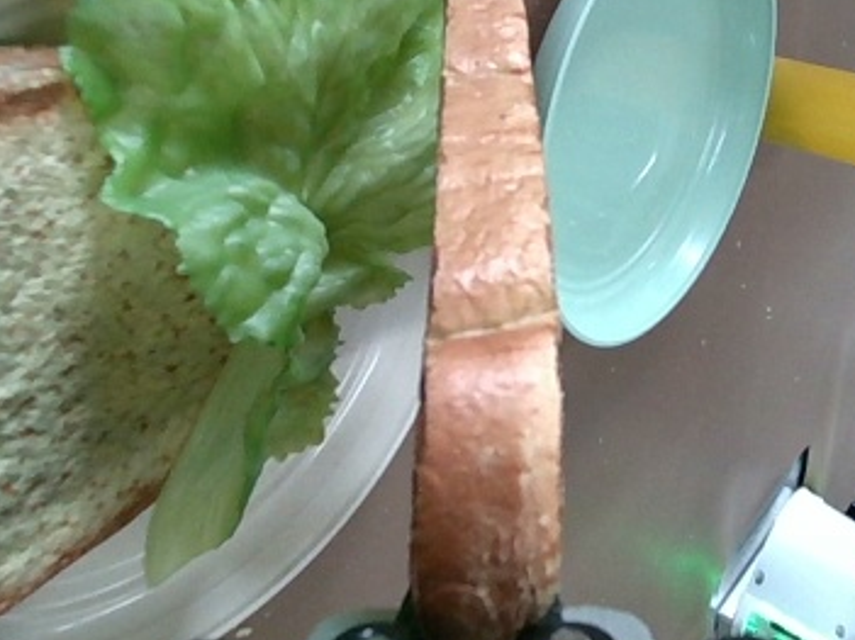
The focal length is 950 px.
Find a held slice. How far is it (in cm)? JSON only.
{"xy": [488, 349], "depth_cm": 12.1}
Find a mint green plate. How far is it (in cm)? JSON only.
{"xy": [649, 108], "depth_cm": 44.1}
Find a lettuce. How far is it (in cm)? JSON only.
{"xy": [259, 108], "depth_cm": 20.3}
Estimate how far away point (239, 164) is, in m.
0.203
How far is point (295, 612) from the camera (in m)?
0.340
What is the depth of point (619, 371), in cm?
51.4
